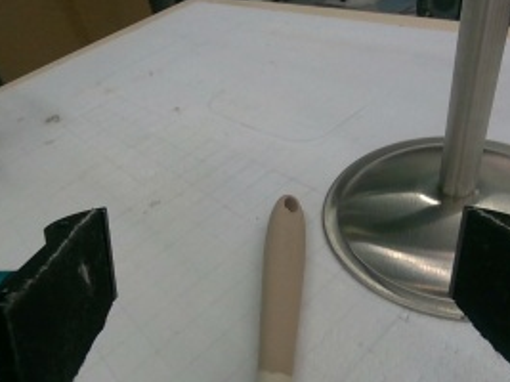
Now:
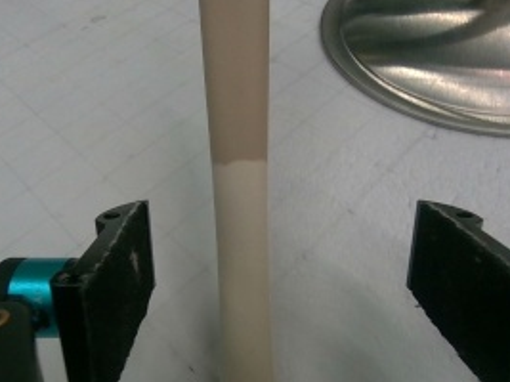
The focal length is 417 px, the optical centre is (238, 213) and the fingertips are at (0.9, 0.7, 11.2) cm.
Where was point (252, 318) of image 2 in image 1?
out of view
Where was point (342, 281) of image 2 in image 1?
out of view
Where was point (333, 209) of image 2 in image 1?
out of view
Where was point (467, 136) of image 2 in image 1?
[432, 319]
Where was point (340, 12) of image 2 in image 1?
[339, 199]
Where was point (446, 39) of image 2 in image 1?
[418, 219]
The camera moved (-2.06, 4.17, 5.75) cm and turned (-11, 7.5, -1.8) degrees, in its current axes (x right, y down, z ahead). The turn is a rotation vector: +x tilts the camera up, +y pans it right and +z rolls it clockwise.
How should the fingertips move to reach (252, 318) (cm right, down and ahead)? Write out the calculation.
Same point in image 1: out of view, so can't triangulate
Estimated depth ≈ 11.9 cm
Right of the camera = (x − centre x) × depth / focal length = (252 − 238) × 11.9 / 417 = 0.4 cm
Down from the camera = (y − centre y) × depth / focal length = (318 − 213) × 11.9 / 417 = 3.0 cm
From the fingertips = (right, down, depth) − fingertips = (0.4, 3.0, 11.9) − (0.9, 0.7, 11.2) = (-0.5, 2.3, 0.7) cm
If I closed now, would that point be between the fingertips? no
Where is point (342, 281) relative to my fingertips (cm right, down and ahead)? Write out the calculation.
Same point in image 1: out of view, so can't triangulate
Estimated depth ≈ 12.4 cm
Right of the camera = (x − centre x) × depth / focal length = (342 − 238) × 12.4 / 417 = 3.1 cm
Down from the camera = (y − centre y) × depth / focal length = (281 − 213) × 12.4 / 417 = 2.0 cm
From the fingertips = (right, down, depth) − fingertips = (3.1, 2.0, 12.4) − (0.9, 0.7, 11.2) = (2.2, 1.3, 1.2) cm
If I closed now, would that point be between the fingertips? maybe
